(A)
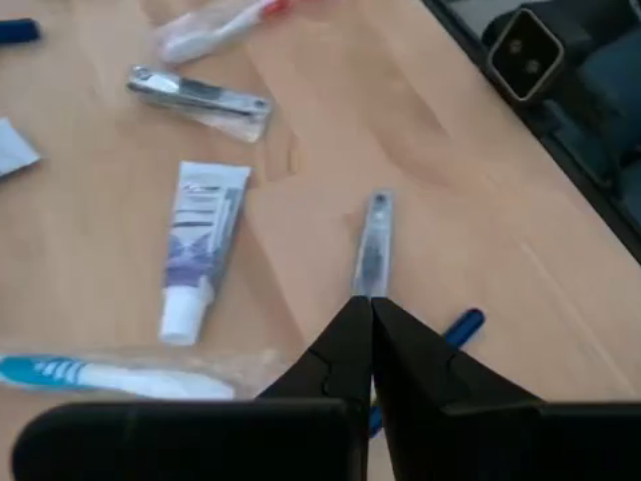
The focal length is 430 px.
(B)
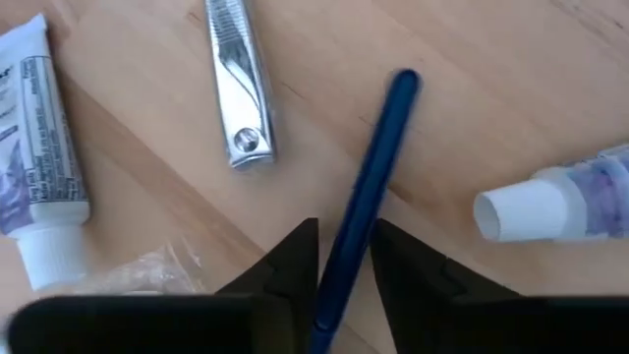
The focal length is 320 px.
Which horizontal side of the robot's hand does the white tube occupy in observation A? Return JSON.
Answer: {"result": "left"}
